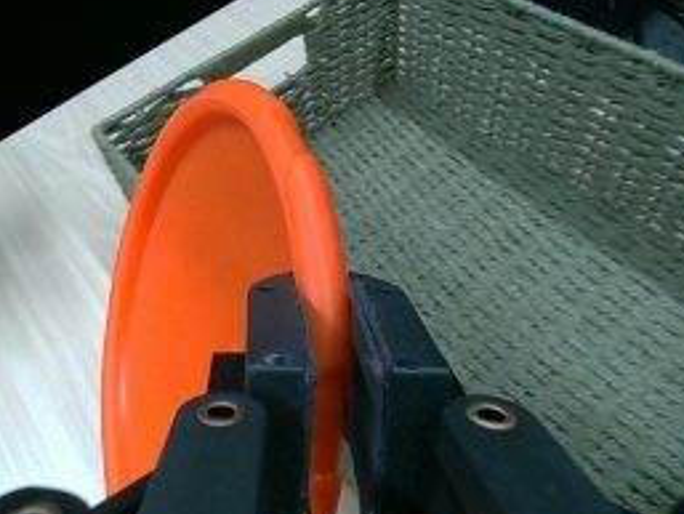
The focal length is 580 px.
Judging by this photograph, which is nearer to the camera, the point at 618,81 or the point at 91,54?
the point at 618,81

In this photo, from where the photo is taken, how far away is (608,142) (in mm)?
391

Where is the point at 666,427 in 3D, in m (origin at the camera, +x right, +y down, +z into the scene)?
(0.176, 0.094, 0.339)

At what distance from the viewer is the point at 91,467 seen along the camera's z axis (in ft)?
1.149

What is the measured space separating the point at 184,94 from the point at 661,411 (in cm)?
34.8

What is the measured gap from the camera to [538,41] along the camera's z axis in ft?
1.260

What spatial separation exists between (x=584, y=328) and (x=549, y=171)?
0.124m

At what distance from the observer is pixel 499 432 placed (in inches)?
2.66

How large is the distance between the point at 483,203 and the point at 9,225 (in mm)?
401

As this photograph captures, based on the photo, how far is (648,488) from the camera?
32.1 centimetres

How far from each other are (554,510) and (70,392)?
395 mm

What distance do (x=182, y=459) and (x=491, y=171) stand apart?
0.422m

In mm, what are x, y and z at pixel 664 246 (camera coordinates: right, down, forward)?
(205, -6, 402)

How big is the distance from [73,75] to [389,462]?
106.4cm

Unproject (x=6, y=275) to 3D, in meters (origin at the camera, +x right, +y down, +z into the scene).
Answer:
(-0.280, 0.015, 0.451)

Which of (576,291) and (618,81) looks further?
(576,291)

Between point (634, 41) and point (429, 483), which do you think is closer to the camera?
point (429, 483)

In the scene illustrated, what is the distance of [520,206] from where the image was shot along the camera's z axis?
433mm

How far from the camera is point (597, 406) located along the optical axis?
13.67 inches

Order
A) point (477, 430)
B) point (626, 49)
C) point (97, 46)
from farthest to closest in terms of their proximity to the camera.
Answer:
point (97, 46), point (626, 49), point (477, 430)

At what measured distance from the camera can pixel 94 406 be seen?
0.376 meters

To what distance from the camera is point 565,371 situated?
1.184ft

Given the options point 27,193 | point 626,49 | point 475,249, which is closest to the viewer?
point 626,49
